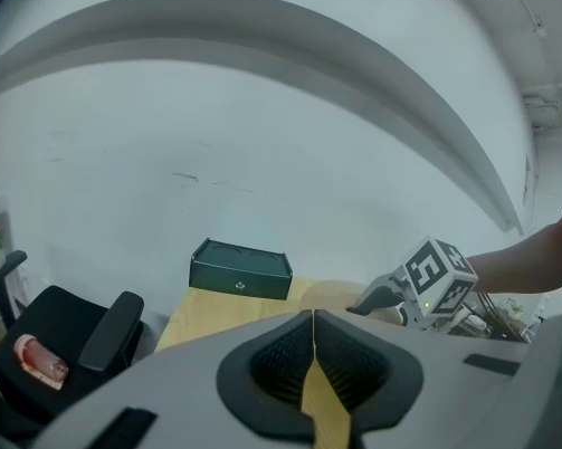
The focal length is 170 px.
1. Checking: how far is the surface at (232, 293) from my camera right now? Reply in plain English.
The camera is separated from the surface at (232, 293) by 38.1 cm.
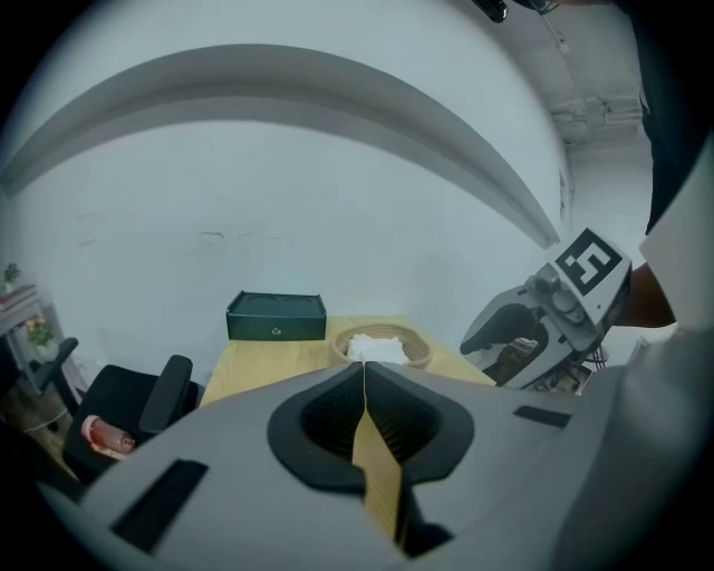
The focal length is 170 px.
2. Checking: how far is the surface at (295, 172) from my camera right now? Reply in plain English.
The camera is separated from the surface at (295, 172) by 40.6 cm.
